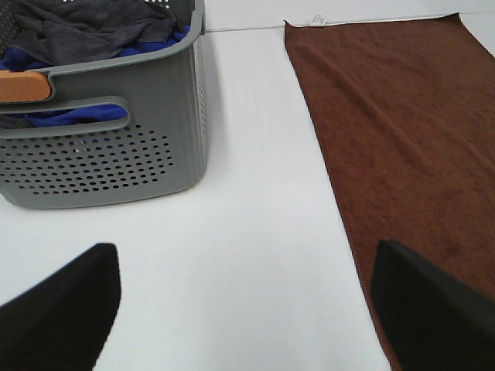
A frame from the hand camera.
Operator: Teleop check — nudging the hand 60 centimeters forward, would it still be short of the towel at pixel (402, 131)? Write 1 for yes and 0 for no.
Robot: 0
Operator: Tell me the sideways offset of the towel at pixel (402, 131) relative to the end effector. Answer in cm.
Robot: 21.4 centimeters to the right
